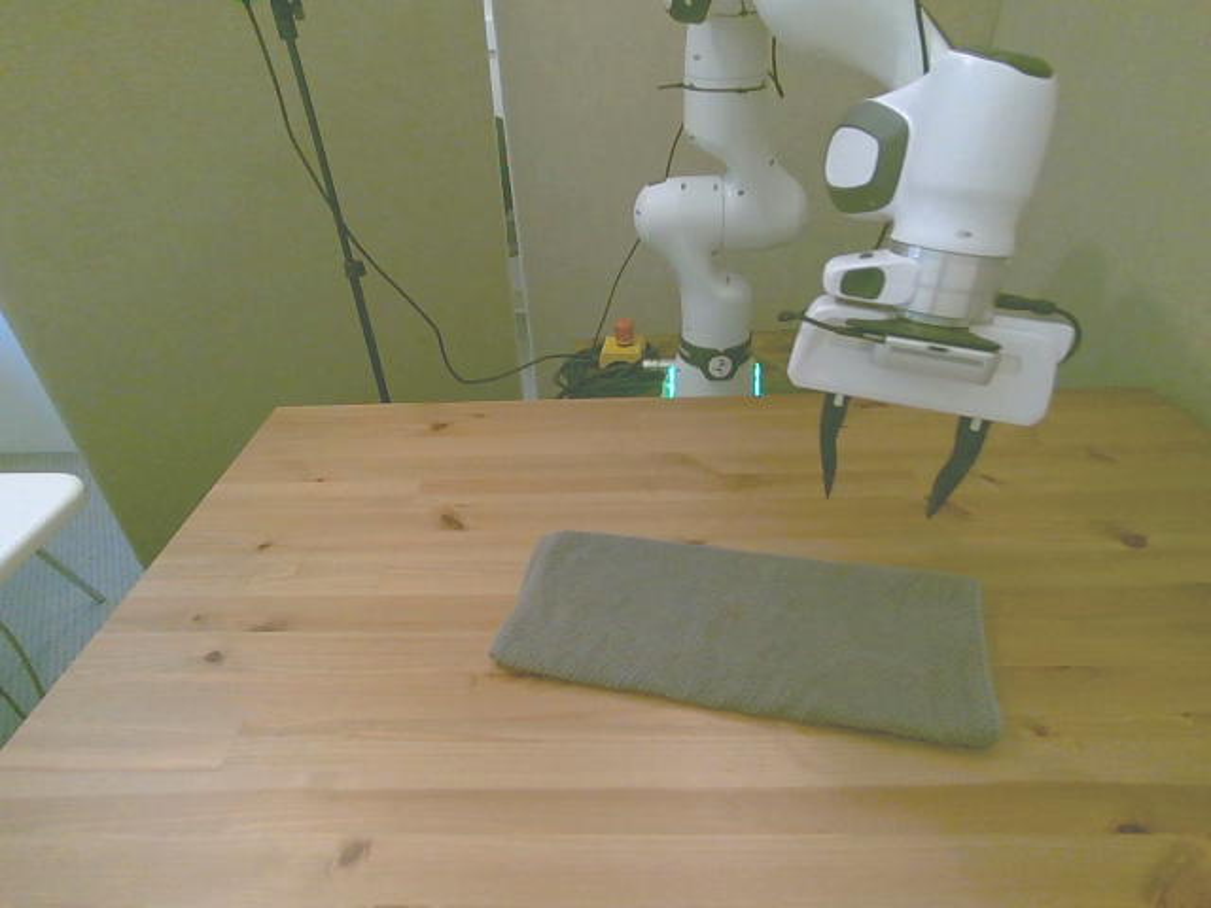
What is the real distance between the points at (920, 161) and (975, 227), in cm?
6.1
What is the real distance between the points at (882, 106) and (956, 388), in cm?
22.1
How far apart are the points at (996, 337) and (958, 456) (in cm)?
10.1
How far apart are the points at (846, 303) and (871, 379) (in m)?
0.066
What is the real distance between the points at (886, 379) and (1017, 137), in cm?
18.6
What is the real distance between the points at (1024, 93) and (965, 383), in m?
0.201
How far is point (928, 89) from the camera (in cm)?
52.7
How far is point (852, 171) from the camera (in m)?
0.578
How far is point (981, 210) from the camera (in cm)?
50.9
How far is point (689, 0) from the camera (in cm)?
81.0
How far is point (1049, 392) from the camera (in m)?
0.561
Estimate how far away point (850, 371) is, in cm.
59.6
